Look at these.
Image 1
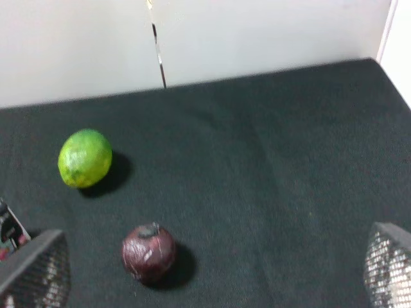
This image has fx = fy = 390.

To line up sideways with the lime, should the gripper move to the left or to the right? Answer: left
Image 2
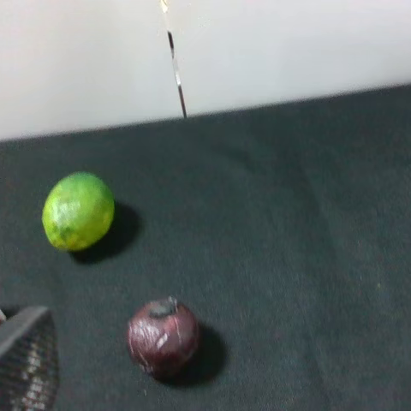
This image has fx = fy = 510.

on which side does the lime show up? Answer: left
